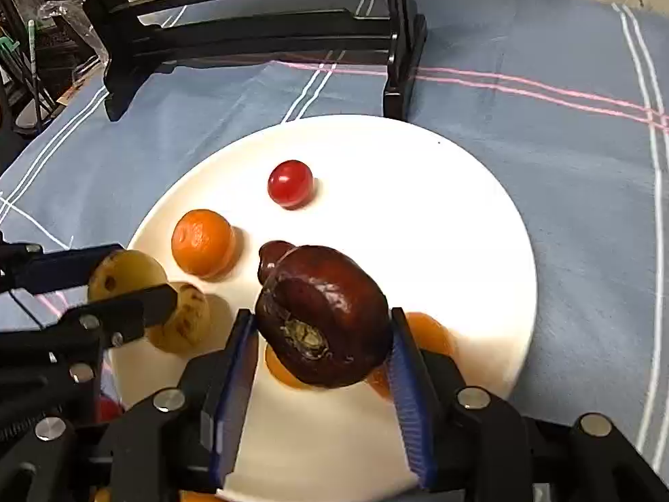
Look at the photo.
Q1. If this photo were printed and then turned round through a full circle, which side would the orange at (202,241) be on, left or right?
A1. left

Q2. When the wrist drifts left in the image from above the yellowish fruit at (123,272), is it going toward or away from the red tomato at (293,180)?
A2. away from

Q3. Is `depth(the yellowish fruit at (123,272)) - depth(the red tomato at (293,180))` negative or positive?
A3. negative

Q4. In a re-render with exponential distance fog, which would show weaker contrast, the red tomato at (293,180) or the yellowish fruit at (123,272)?
A4. the red tomato

